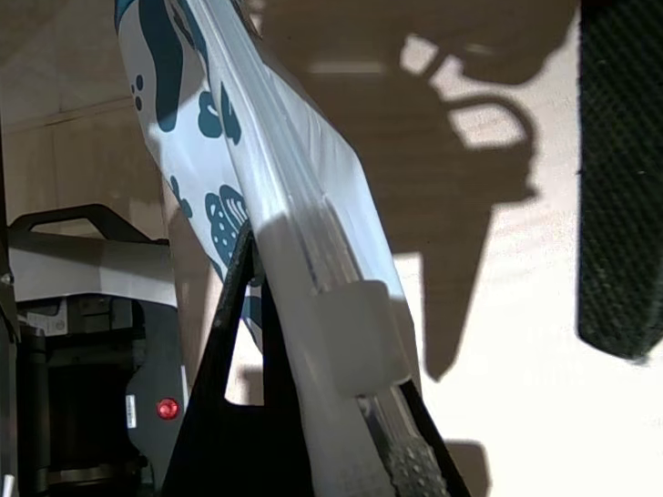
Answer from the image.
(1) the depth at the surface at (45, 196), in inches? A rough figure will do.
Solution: 41
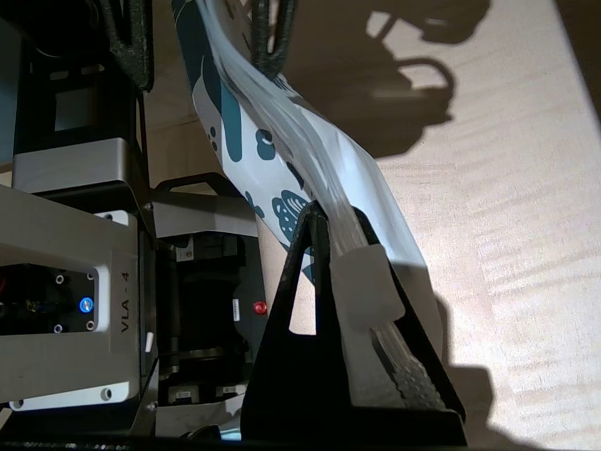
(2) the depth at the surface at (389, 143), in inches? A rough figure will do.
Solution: 10
